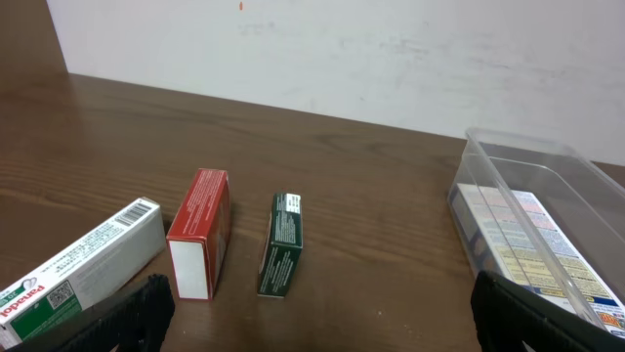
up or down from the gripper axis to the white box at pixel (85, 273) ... Down.
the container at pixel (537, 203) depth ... 38.4 centimeters.
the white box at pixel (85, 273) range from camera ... 21.9 centimeters.
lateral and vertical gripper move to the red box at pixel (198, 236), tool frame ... 8.1 centimeters left and 6.3 centimeters down.
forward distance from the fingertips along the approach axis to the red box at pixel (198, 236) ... 11.1 centimeters.
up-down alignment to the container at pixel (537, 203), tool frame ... 12.6 centimeters down.
